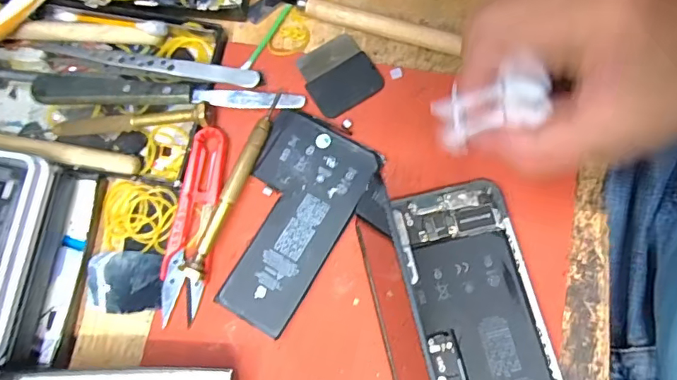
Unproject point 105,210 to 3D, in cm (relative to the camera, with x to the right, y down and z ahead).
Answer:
(-13.0, 1.1, 27.7)

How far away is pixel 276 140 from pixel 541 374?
6.92 inches

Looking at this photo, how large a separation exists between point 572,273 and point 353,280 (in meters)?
0.112

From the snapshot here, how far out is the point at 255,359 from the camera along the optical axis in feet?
0.822

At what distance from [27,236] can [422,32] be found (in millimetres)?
234

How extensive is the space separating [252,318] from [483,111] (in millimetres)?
151

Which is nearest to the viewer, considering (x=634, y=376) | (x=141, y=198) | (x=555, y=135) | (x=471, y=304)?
(x=555, y=135)

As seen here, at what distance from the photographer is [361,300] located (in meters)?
0.254

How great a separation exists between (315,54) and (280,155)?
0.207 feet

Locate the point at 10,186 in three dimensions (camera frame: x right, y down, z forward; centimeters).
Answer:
(-16.4, -0.2, 24.8)

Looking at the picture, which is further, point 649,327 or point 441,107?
point 649,327

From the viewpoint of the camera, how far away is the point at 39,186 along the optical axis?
9.85 inches

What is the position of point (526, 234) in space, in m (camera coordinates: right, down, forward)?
(0.096, 0.022, 0.253)

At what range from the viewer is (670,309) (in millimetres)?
334

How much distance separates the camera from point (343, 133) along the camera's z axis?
0.895 ft

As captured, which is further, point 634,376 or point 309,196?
point 634,376

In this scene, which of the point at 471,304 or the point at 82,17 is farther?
the point at 82,17

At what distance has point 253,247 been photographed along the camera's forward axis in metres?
0.258

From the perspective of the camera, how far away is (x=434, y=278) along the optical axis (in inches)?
9.73

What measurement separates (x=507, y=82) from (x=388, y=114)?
6.9 centimetres

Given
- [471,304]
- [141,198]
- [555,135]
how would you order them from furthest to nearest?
[141,198] > [471,304] > [555,135]

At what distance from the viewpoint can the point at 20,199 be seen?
0.807ft

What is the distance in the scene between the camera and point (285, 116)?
0.273 m
